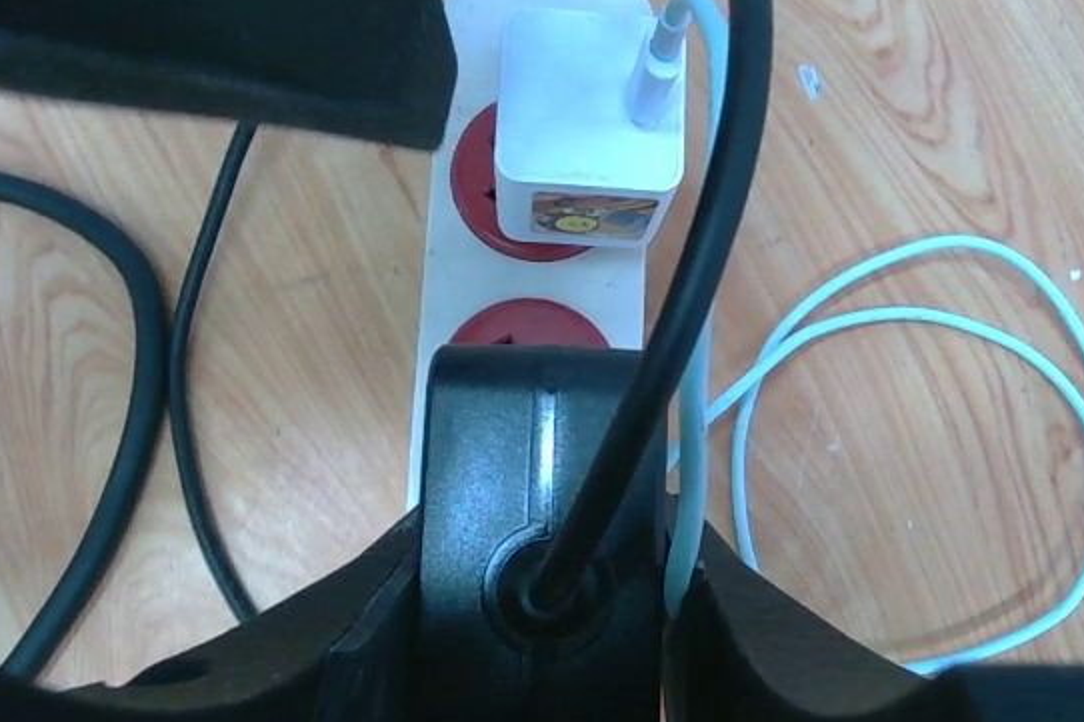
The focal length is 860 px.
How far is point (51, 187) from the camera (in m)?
0.201
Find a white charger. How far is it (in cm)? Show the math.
Position in the image: (593, 89)
Opposite edges: (583, 245), (598, 14)
Size in the image = sqrt((598 - 583)^2 + (245 - 14)^2) = 231 px
Physical size: about 4.1 cm
Distance from the camera = focal length * physical size / size in the image = 860 * 4.1 / 231 = 15.3 cm
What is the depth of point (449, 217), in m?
0.176
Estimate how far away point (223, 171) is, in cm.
20.2
